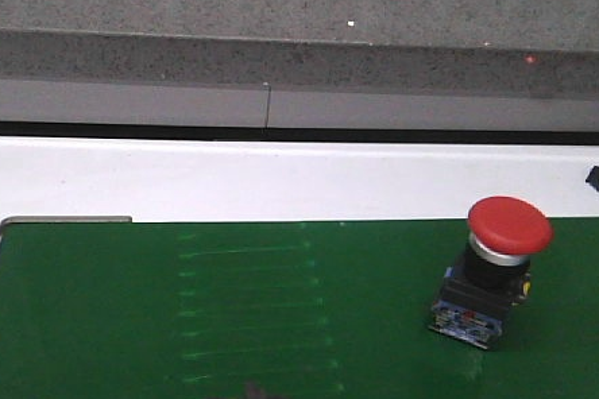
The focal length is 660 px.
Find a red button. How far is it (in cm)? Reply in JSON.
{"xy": [510, 225], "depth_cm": 32.0}
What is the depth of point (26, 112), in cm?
56.2
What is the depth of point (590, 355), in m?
0.353
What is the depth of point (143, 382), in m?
0.328
